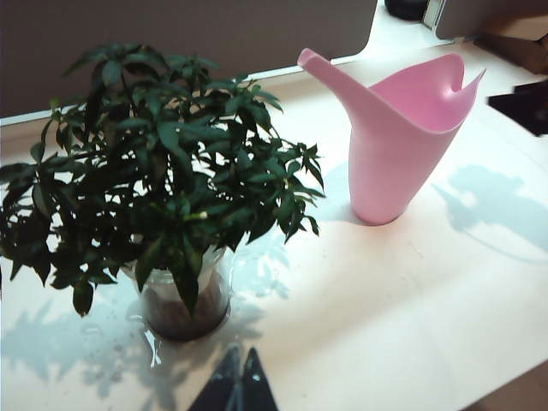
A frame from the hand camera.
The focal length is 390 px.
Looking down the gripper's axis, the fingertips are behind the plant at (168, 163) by 0.143 metres.
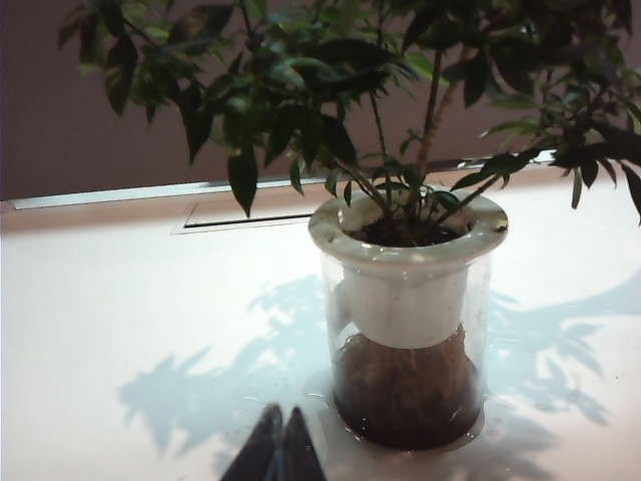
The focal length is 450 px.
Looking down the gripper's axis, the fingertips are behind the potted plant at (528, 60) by 0.134 metres.
